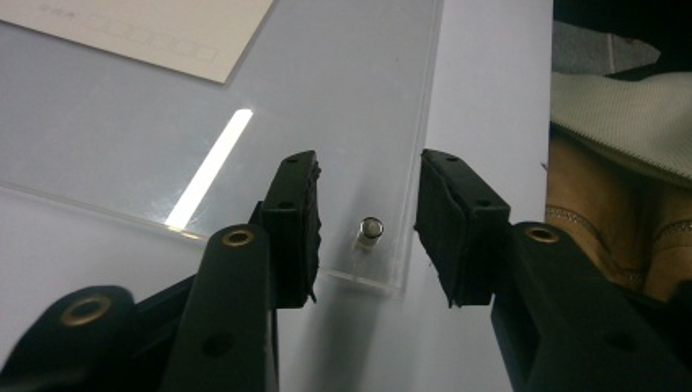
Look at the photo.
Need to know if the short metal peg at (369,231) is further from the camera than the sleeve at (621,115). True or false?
False.
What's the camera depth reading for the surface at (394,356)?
11.1 cm.
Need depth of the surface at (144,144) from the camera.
13.5 cm.
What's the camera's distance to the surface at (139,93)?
14.7 cm.
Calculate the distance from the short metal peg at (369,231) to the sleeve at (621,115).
20.2 cm.
